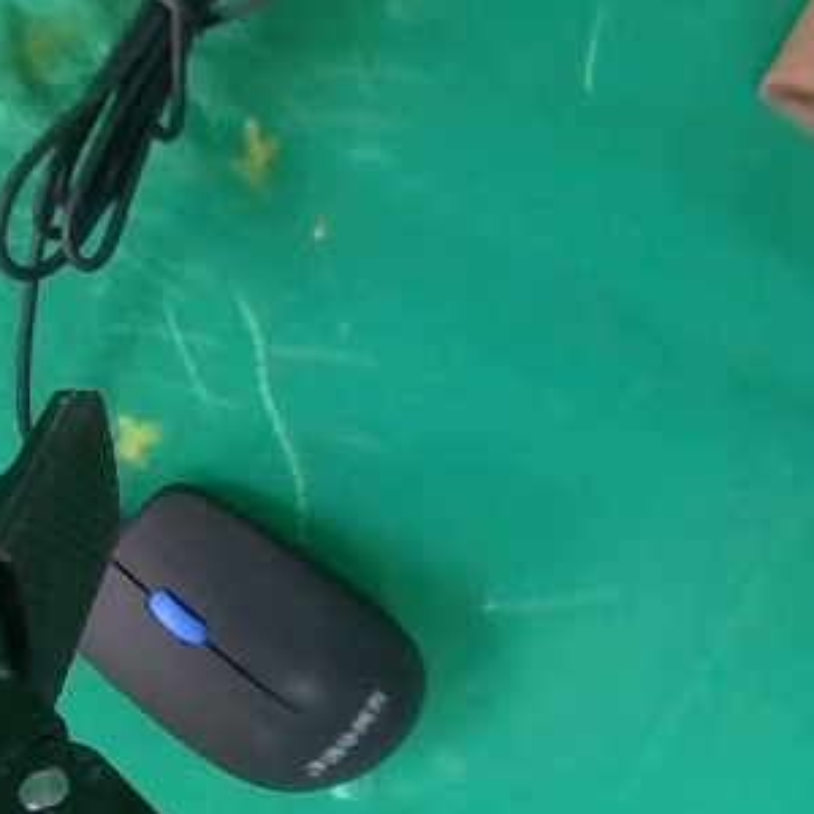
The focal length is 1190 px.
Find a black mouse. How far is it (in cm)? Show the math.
Location: (250, 638)
Endpoints: (185, 741), (314, 560)
Size in pixels = √((314 − 185)² + (741 − 560)²) = 222 px
Real size ≈ 6.2 cm
Depth = focal length × real size / size in pixels = 1190 × 6.2 / 222 = 33.2 cm
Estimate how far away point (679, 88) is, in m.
0.321
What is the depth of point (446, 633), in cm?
36.4
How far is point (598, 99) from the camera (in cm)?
31.4
